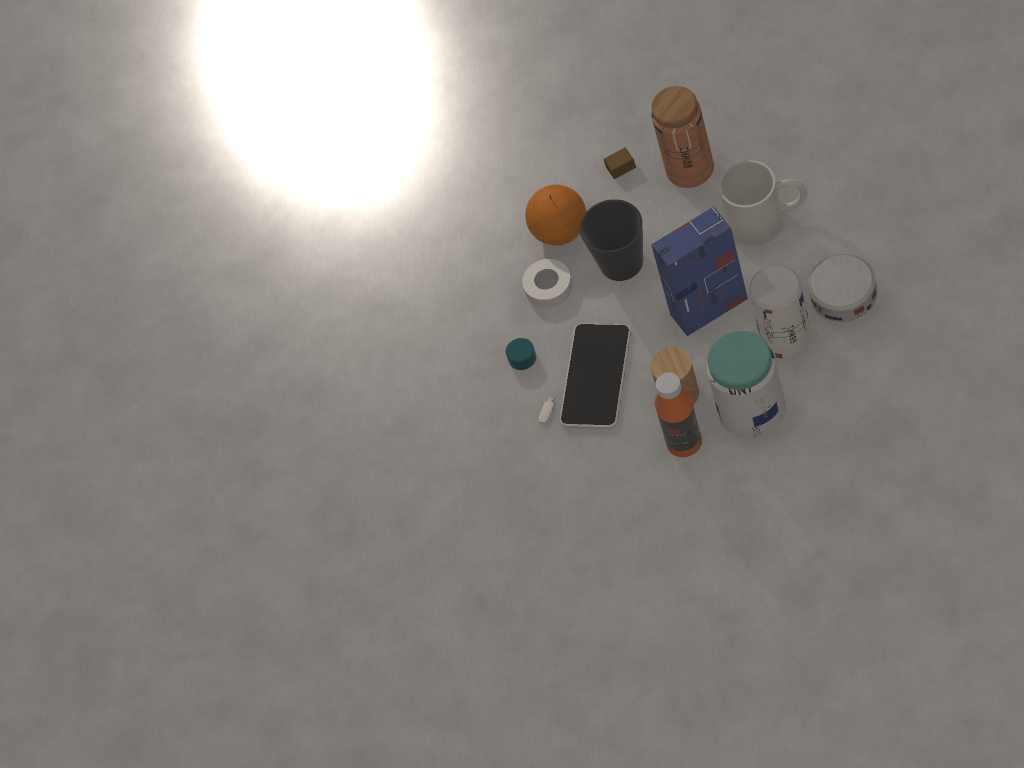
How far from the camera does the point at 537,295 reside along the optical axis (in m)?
4.689

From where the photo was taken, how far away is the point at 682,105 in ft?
15.234

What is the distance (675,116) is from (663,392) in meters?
0.406

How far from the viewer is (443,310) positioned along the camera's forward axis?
4.727m

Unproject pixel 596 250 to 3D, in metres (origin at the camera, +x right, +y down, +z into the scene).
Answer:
(0.107, -0.169, 4.627)

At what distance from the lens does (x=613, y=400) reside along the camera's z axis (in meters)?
4.597

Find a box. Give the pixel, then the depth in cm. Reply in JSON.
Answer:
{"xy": [700, 271], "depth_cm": 454.6}

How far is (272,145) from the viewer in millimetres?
4920

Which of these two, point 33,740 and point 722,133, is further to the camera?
point 722,133

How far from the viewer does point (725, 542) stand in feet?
14.661

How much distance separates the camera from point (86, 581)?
4609 mm

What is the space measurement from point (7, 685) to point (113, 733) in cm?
16.2

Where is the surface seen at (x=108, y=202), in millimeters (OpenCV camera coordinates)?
(-544, -245, 4920)

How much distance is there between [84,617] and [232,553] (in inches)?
7.95

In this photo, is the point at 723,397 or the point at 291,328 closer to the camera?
the point at 723,397

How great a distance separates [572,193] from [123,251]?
2.043 ft

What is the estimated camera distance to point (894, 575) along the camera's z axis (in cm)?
440.2

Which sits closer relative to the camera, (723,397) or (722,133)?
(723,397)
